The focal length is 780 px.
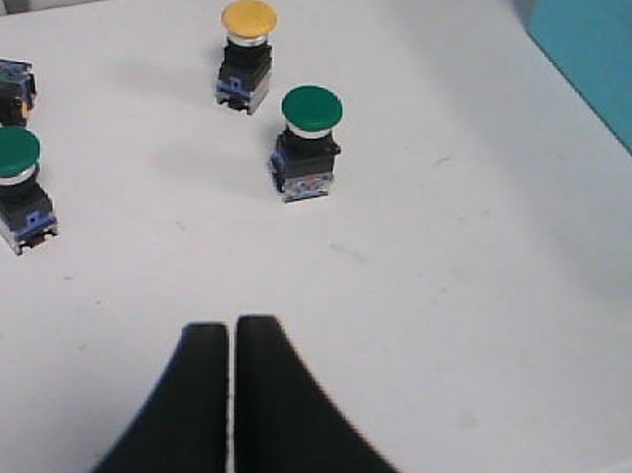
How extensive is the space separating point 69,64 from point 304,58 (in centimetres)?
18.5

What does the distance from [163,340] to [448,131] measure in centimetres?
26.5

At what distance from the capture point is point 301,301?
0.478m

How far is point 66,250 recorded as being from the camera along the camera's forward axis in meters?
0.479

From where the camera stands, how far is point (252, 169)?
53.8 cm

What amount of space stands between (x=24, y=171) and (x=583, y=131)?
0.401 metres

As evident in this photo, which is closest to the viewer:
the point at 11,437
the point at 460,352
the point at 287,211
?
the point at 11,437

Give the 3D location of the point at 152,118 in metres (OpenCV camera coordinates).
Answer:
(-0.119, -0.085, 0.557)

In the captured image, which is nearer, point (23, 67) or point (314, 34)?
point (23, 67)

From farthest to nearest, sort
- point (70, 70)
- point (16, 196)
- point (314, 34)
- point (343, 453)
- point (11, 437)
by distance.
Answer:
point (314, 34)
point (70, 70)
point (16, 196)
point (11, 437)
point (343, 453)

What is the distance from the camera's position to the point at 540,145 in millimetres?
582

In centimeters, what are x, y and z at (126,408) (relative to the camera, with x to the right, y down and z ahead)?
(-10.2, 9.3, 42.5)

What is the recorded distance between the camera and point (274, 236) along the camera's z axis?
50.5 cm

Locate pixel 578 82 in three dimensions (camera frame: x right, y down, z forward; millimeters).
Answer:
(203, -121, 620)

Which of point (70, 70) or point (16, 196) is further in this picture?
point (70, 70)

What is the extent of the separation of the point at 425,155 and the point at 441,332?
5.69 inches

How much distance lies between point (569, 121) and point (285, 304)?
27.4 centimetres

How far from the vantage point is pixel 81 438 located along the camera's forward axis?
413 mm

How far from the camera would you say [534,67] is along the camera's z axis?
637 millimetres

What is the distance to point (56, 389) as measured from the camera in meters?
0.426

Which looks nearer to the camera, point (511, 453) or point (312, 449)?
point (312, 449)

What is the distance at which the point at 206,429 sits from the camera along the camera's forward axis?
86 millimetres

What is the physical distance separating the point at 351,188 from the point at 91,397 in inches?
8.63
